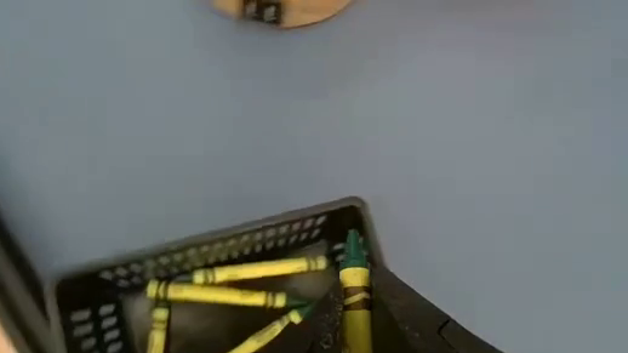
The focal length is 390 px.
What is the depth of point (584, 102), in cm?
29.8
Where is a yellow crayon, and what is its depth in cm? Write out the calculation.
Position in the image: (243, 272)
Opposite edges: (191, 278), (327, 262)
Size in pixels = √((327 − 191)² + (278 − 262)²) = 137 px
Actual size ≈ 8.2 cm
Distance = focal length × actual size ÷ size in pixels = 390 × 8.2 ÷ 137 = 23.3 cm
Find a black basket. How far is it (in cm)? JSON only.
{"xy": [89, 322], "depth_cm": 19.9}
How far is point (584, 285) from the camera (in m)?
0.28
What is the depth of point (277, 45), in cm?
26.6
